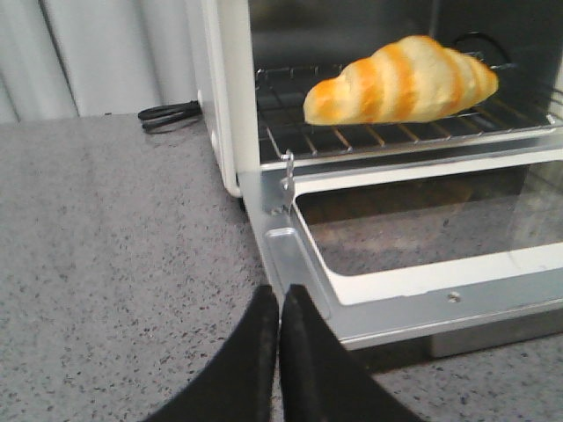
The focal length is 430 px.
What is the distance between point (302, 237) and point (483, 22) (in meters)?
0.33

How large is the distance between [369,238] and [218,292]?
112 mm

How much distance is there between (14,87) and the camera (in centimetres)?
54.2

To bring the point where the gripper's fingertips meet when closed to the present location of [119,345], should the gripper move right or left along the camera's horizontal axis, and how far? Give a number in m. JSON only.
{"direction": "left", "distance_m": 0.088}

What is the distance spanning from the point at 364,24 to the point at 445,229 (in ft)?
0.89

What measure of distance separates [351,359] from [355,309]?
0.433ft

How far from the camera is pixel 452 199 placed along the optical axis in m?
0.35

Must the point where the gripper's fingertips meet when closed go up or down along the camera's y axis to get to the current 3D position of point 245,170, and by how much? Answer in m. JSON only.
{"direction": "up", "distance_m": 0.050}

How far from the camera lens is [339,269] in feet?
0.92

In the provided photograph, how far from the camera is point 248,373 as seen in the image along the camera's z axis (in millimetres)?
72

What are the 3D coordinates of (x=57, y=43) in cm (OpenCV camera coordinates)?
(-27.0, -18.0, 52.6)

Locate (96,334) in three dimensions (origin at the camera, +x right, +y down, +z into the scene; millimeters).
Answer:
(-104, 79, 246)

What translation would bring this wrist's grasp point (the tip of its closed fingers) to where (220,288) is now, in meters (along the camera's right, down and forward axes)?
(-0.038, 0.027, 0.156)

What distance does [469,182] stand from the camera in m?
0.37

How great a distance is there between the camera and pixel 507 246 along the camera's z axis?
11.50 inches

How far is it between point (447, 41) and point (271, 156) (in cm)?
29.8

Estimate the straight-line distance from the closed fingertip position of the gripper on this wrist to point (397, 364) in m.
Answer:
0.13

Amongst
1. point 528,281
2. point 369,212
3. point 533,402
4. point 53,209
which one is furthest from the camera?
point 53,209

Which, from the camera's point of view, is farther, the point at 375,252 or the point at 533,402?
the point at 375,252

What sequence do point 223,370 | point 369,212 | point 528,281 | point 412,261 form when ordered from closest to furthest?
point 223,370
point 528,281
point 412,261
point 369,212

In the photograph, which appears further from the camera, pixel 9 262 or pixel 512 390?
pixel 9 262

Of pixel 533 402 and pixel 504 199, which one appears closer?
pixel 533 402

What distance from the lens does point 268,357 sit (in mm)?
78

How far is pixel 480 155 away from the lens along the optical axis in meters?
0.34

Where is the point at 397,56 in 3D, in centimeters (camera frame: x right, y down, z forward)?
(7.5, -9.0, 28.5)

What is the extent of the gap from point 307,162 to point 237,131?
0.06 metres

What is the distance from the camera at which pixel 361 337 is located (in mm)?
191
